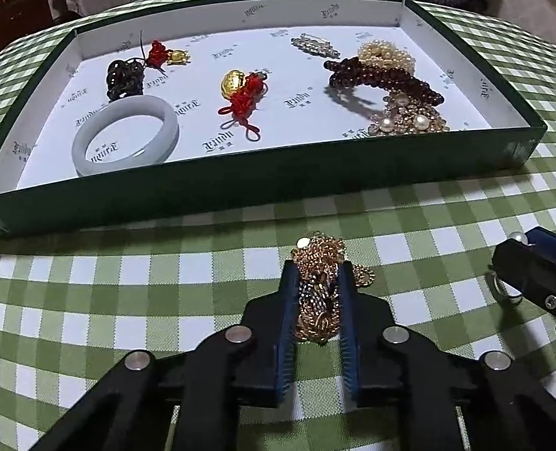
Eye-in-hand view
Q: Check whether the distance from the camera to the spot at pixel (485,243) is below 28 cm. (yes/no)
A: yes
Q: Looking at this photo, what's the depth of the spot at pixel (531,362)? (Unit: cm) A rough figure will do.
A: 10 cm
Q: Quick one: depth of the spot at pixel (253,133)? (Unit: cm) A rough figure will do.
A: 17 cm
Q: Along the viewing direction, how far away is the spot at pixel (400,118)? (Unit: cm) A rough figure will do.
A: 17 cm
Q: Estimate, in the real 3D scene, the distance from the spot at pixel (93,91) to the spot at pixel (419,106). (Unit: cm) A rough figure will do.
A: 23 cm
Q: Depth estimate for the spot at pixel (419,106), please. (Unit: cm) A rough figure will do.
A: 17 cm
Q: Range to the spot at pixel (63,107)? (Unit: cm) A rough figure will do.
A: 20 cm
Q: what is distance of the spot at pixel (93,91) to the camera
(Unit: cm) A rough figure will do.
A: 21 cm
